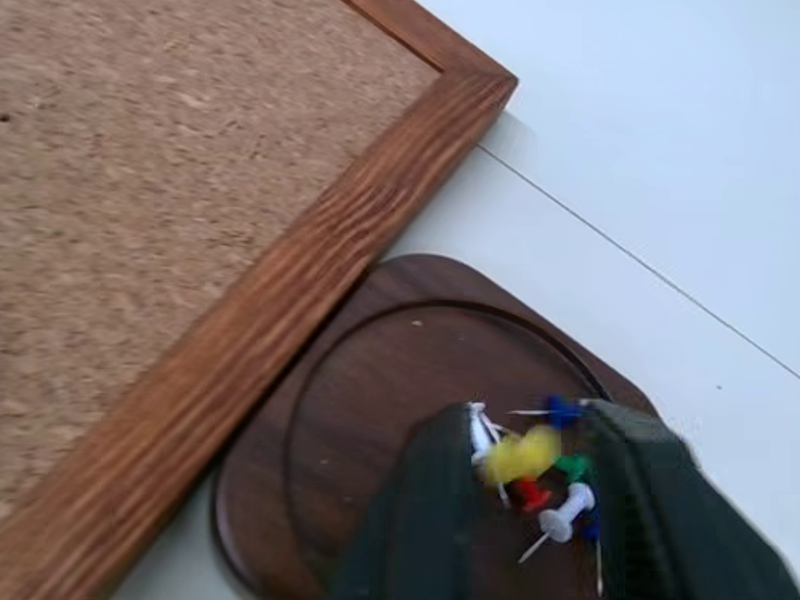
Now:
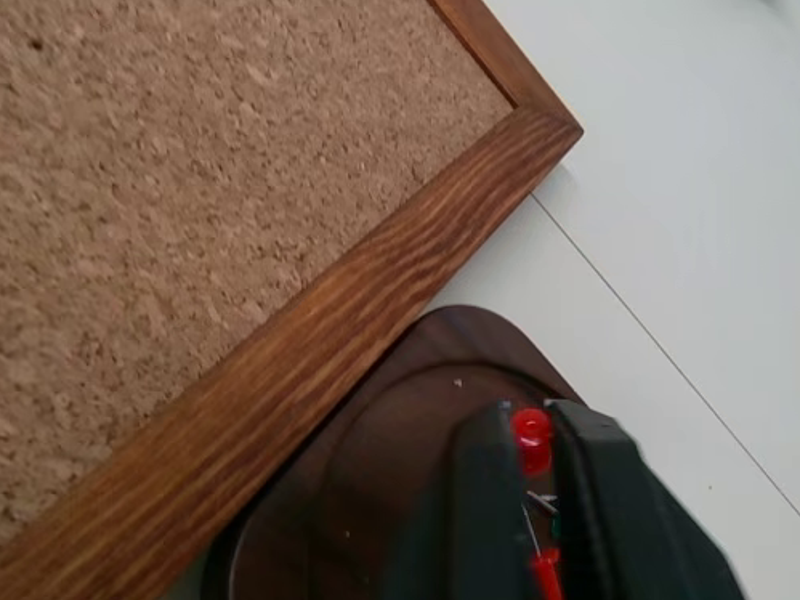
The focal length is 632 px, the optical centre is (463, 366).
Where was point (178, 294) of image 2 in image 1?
[145, 287]
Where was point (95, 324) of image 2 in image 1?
[78, 321]
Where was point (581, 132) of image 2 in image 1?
[515, 80]
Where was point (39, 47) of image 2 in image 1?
[6, 119]
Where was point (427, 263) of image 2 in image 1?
[366, 224]
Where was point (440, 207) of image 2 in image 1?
[373, 175]
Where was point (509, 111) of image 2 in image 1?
[435, 78]
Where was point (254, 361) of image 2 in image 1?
[214, 329]
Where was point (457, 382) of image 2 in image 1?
[416, 323]
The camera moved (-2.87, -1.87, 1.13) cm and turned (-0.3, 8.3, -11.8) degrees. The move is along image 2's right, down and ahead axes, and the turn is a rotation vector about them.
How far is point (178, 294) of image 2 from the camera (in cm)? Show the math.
Same point in image 1: (145, 287)
Lens distortion: small
Without the rotation = (145, 287) rotated by (0.3, -8.3, 11.8) degrees = (47, 198)
Parallax in x = 47 − 178 = -131 px
Pixels from centre = 47 − 463 = -416 px
Depth = (focal length × move right − pixels from centre × move ahead) / parallax = (632 × (-2.87) − (-416) × 1.13) / (-131) = (-1813.84 − (-470.08)) / (-131) = -1343.76 / (-131) = 10.3 cm
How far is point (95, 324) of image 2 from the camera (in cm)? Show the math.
Same point in image 1: (78, 321)
Lens distortion: small
Without the rotation = (78, 321) rotated by (0.3, -8.3, 11.8) degrees = (-40, 216)
Parallax in x = -40 − 95 = -135 px
Pixels from centre = -40 − 463 = -503 px
Depth = (focal length × move right − pixels from centre × move ahead) / parallax = (632 × (-2.87) − (-503) × 1.13) / (-135) = (-1813.84 − (-568.39)) / (-135) = -1245.45 / (-135) = 9.2 cm
